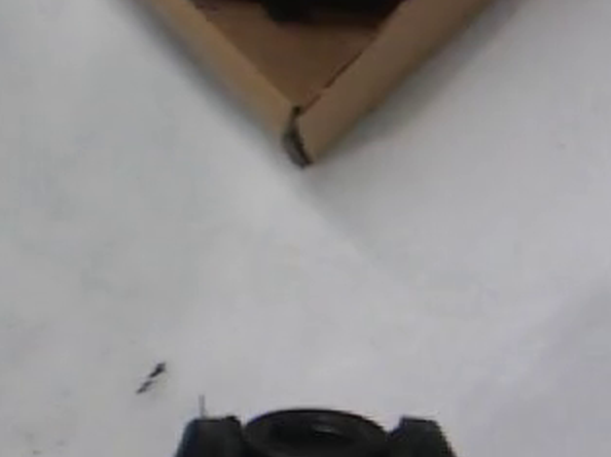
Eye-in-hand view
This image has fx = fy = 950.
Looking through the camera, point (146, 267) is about 263mm away.
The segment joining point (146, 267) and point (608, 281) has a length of 125mm.
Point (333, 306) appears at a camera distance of 259mm.
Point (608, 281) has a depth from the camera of 256mm.
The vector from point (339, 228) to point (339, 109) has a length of 37mm.
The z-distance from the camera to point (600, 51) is 264mm.
